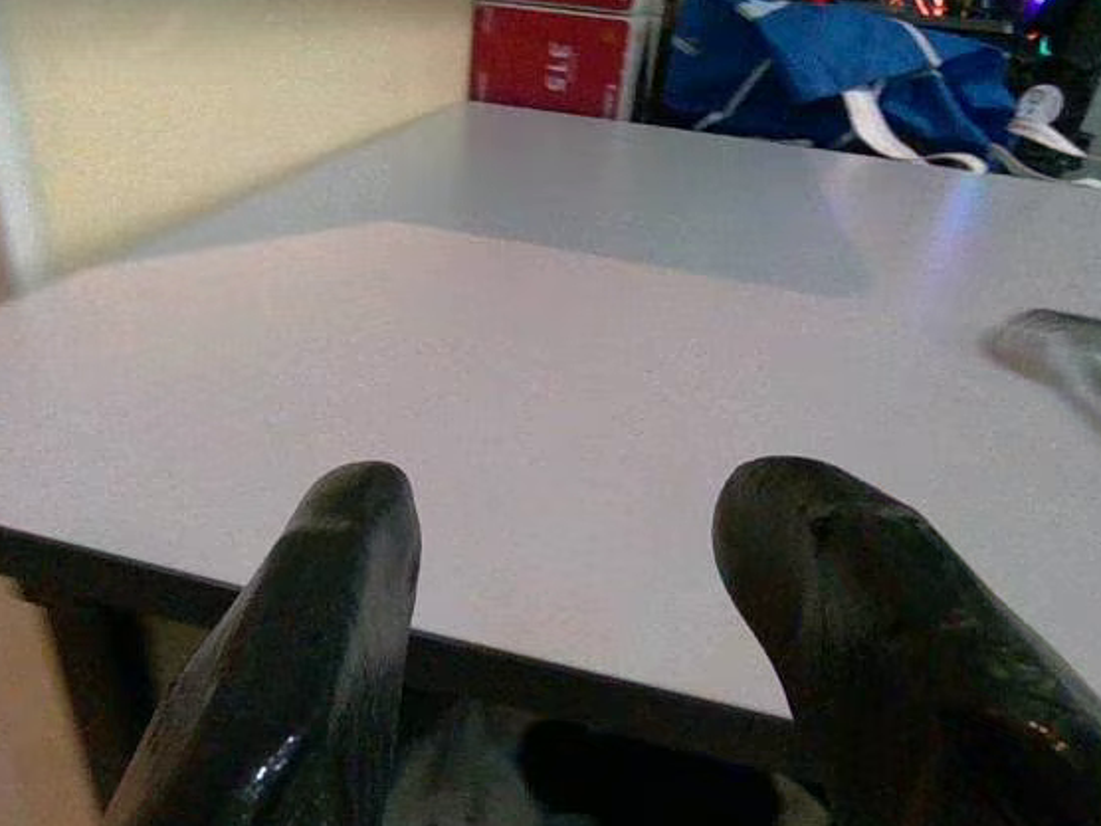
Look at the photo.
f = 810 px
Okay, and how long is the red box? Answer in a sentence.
The physical length of the red box comes to roughly 0.201 m.

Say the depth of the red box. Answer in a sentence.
Seen from the camera, the red box lies at a depth of 0.836 m.

